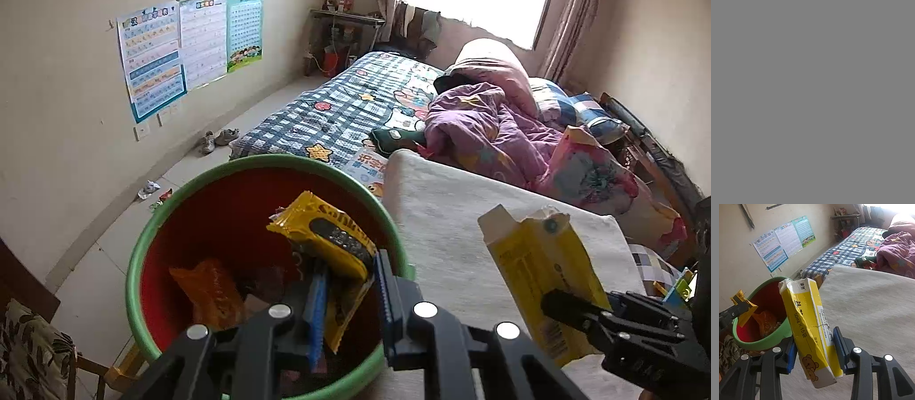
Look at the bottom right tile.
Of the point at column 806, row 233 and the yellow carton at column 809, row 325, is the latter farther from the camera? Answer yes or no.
No.
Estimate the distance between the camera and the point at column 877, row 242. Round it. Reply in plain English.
That's 1.09 metres.
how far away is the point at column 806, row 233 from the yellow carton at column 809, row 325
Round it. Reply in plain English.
Somewhere around 2.11 metres.
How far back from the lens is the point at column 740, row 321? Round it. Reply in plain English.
0.17 metres, roughly.
